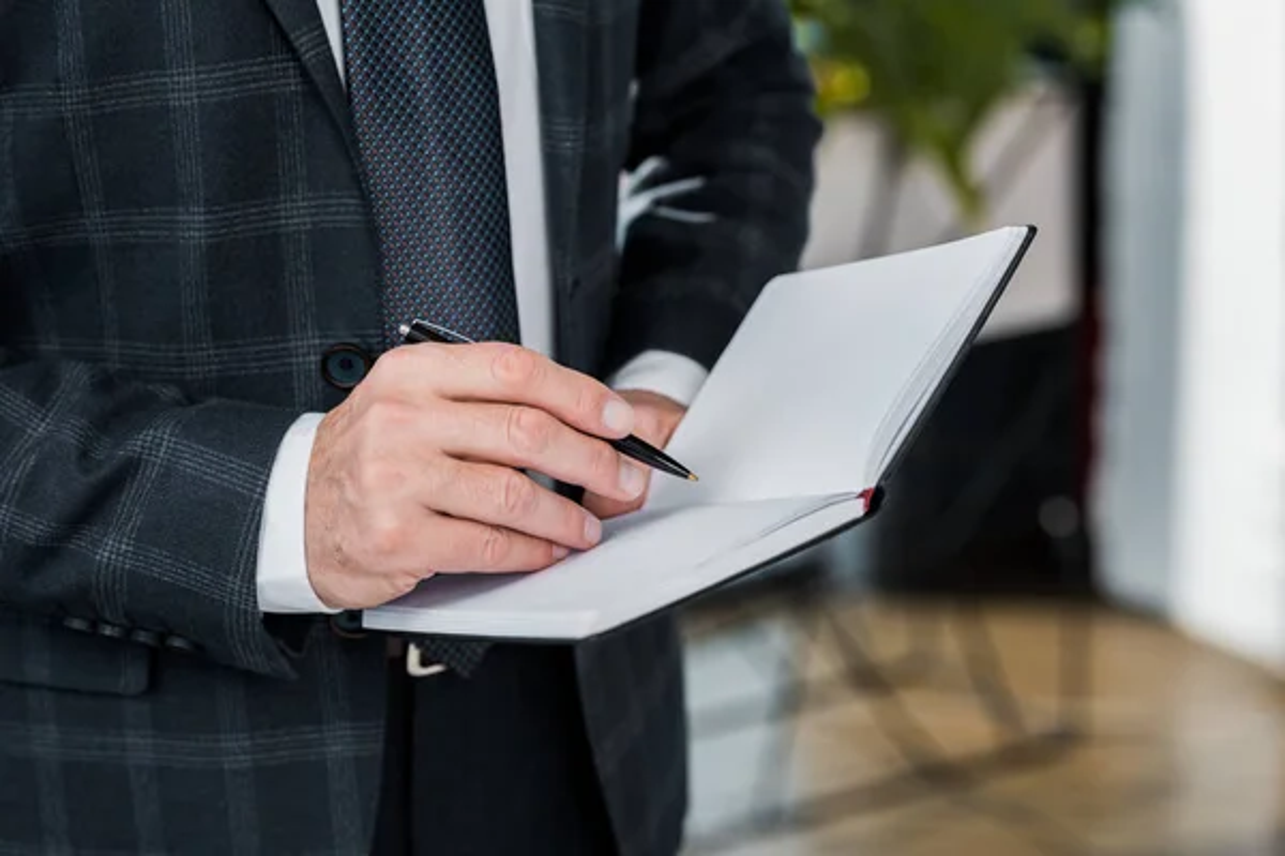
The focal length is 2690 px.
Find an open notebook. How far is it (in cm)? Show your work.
Location: (761, 446)
Endpoints: (407, 632), (1031, 234)
Size in pixels = √((1031 − 407)² + (632 − 234)²) = 740 px
Actual size ≈ 29.1 cm
Distance from the camera = focal length × actual size / size in pixels = 2690 × 29.1 / 740 = 105.8 cm
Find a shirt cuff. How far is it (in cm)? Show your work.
Location: (288, 527)
Endpoints: (283, 613), (298, 418)
Size in pixels = √((298 − 283)² + (613 − 418)²) = 196 px
Actual size ≈ 7.7 cm
Distance from the camera = focal length × actual size / size in pixels = 2690 × 7.7 / 196 = 105.7 cm
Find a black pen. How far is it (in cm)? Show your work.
Location: (615, 444)
Endpoints: (403, 324), (697, 480)
Size in pixels = √((697 − 403)² + (480 − 324)²) = 333 px
Actual size ≈ 12.9 cm
Distance from the camera = focal length × actual size / size in pixels = 2690 × 12.9 / 333 = 104.2 cm
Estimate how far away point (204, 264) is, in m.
1.127
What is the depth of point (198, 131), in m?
1.117
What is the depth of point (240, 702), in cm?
116.2
